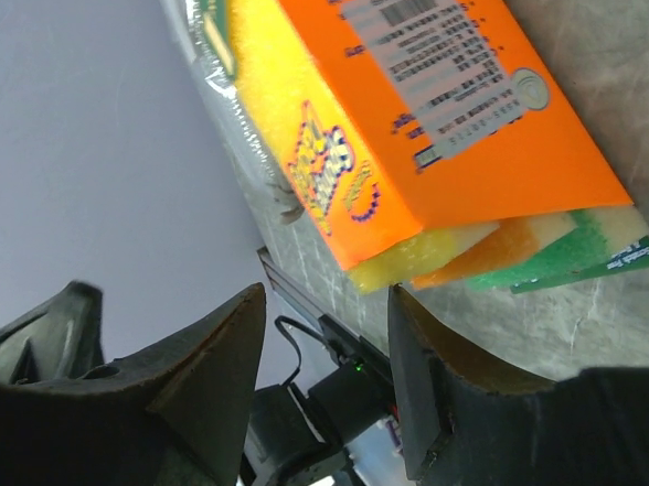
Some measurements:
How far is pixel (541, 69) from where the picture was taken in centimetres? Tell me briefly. 12.4 cm, roughly.
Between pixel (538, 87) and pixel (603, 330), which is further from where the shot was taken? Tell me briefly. Looks like pixel (603, 330).
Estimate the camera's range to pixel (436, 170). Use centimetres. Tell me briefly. 10.9 cm, roughly.
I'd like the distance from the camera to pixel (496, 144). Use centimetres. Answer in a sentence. It's roughly 11.4 cm from the lens.
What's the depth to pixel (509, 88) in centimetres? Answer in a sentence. Its depth is about 12.0 cm.
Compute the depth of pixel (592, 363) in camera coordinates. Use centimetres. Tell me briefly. 17.1 cm.
